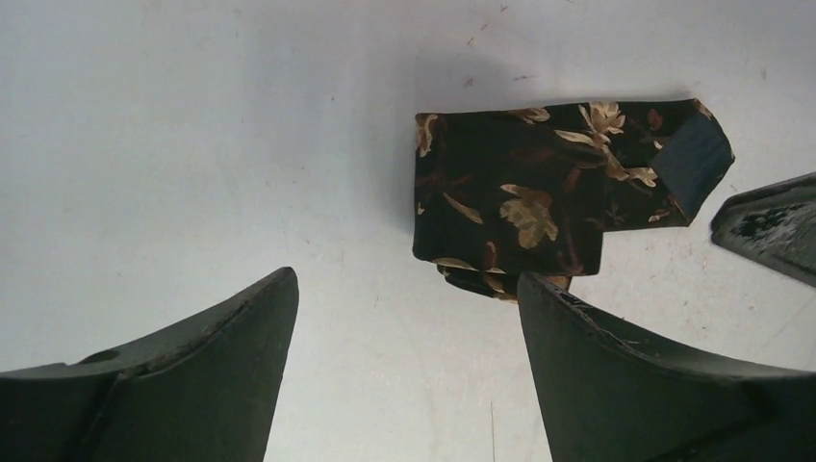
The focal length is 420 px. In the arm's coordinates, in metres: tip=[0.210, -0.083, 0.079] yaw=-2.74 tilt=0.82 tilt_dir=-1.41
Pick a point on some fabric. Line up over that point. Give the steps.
Fabric: pixel (539, 177)
Where the gripper would land: (371, 253)
Offset right in the image ≈ 0.059 m
Offset up in the image ≈ 0.038 m
Image right, in the arm's axes = (cos(yaw), sin(yaw)) = (cos(-2.74), sin(-2.74)) = (-0.920, -0.391)
Image up, in the arm's axes = (-sin(yaw), cos(yaw)) = (0.391, -0.920)
Move = offset right × image right + offset up × image up = 0.059 × (-0.920, -0.391) + 0.038 × (0.391, -0.920) = (-0.039, -0.058) m
Target = tip + move = (0.210, -0.083) + (-0.039, -0.058) = (0.171, -0.141) m
Distance to move = √((-0.039)² + (-0.058)²) = 0.070 m
Lined up to begin with (within 0.02 m)? 0.070 ≥ 0.02, so no
